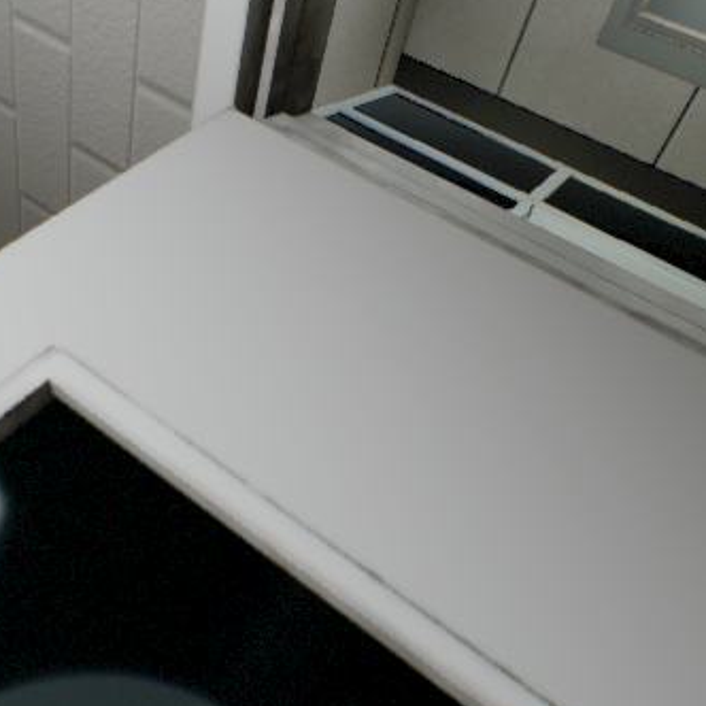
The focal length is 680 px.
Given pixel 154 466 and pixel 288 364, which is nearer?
pixel 154 466

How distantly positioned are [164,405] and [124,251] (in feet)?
0.78

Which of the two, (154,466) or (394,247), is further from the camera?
(394,247)

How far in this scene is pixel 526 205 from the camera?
11.4 ft

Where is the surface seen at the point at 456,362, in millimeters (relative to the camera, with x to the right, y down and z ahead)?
(121, 9, 808)

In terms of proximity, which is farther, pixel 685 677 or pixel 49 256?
pixel 49 256

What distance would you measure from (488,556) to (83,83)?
115 centimetres

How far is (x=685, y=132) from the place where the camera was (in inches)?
145

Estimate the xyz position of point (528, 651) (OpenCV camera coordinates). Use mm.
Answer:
(156, 264, 621)

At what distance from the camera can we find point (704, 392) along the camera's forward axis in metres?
0.82

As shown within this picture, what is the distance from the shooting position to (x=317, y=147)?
1.11 m

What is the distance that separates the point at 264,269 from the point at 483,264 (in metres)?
0.29

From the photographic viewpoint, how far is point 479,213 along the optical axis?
1.16 meters

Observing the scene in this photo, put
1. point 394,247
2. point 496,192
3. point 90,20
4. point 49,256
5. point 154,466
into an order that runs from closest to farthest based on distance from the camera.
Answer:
point 154,466 < point 49,256 < point 394,247 < point 90,20 < point 496,192

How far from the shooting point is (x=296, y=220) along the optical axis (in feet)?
3.03

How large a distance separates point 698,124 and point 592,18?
32.1 inches

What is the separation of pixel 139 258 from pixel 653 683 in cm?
71

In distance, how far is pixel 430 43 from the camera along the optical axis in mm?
4169

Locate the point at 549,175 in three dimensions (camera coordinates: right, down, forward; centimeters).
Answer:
(115, -105, 396)

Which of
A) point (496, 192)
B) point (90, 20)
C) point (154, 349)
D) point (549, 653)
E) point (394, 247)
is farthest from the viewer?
point (496, 192)

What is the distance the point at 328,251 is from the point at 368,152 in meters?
0.42

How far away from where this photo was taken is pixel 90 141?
1.35 m

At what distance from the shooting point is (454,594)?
0.64 meters
